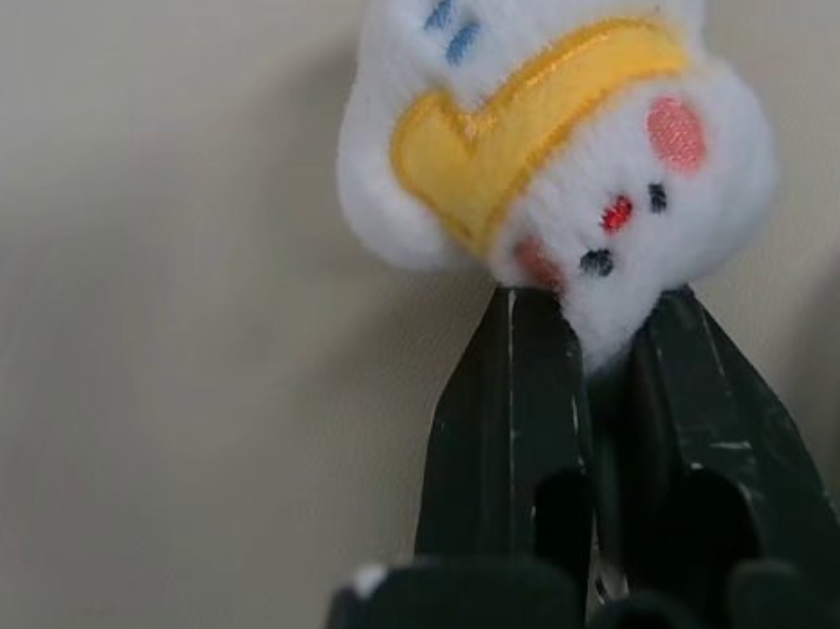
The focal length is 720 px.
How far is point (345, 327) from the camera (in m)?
0.100
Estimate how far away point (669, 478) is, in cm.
6.0
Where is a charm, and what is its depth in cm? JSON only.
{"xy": [550, 110], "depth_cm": 7.4}
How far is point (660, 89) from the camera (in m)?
0.076
